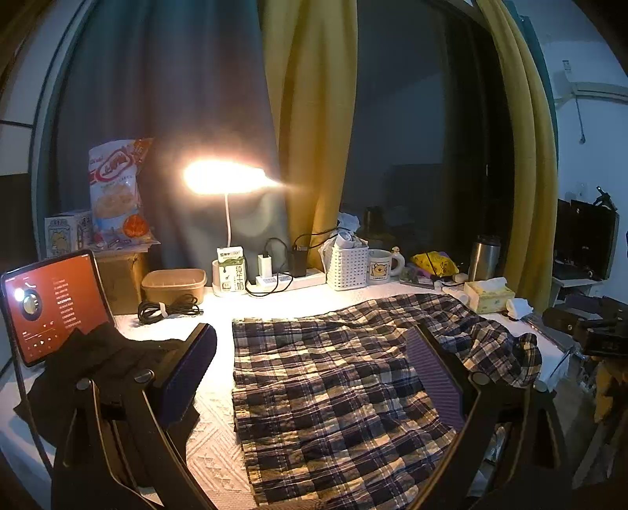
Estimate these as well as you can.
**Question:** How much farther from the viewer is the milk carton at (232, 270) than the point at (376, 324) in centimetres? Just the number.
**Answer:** 11.9

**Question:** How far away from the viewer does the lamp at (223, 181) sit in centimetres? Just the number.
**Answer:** 44.3

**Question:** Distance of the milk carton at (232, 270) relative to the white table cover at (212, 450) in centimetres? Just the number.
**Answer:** 42.1

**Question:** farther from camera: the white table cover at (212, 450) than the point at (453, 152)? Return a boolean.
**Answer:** false

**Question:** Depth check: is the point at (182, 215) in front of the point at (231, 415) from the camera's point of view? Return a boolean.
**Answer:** false

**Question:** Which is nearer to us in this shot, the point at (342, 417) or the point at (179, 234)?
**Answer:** point at (342, 417)

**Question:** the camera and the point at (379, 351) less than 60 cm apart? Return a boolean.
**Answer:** true

